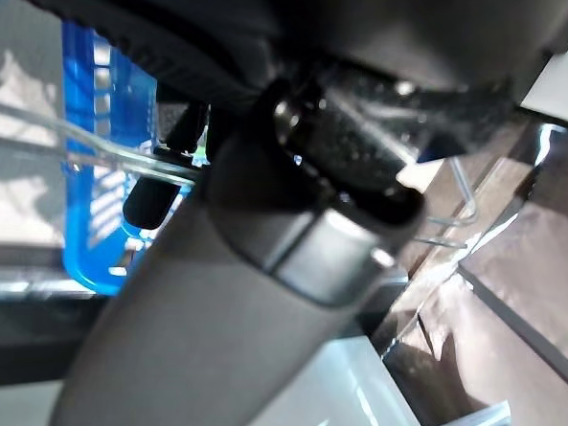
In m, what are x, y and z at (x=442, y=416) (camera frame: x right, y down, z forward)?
(0.559, 0.722, 0.976)

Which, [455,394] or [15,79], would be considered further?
[455,394]

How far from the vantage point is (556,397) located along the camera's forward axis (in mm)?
732

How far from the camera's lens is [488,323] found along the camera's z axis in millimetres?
908

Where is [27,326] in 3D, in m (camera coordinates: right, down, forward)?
(-0.493, 0.219, 0.551)

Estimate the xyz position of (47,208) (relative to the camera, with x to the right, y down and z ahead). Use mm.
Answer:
(-469, -9, 580)

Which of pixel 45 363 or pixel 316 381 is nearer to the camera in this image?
pixel 45 363

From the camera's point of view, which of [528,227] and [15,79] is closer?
[15,79]

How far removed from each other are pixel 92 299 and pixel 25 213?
0.701ft

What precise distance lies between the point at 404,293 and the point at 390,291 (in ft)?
0.256

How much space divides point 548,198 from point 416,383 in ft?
2.584

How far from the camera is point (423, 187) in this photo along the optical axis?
919 millimetres

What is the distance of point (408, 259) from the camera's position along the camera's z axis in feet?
3.136

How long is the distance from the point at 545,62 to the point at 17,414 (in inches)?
52.92

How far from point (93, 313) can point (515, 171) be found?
110.0cm

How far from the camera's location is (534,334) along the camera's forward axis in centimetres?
76.2

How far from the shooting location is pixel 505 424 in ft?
2.035

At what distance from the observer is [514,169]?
77.9 cm

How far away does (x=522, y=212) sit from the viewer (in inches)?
34.60

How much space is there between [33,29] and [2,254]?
1.339ft

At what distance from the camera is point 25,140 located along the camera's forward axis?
507mm
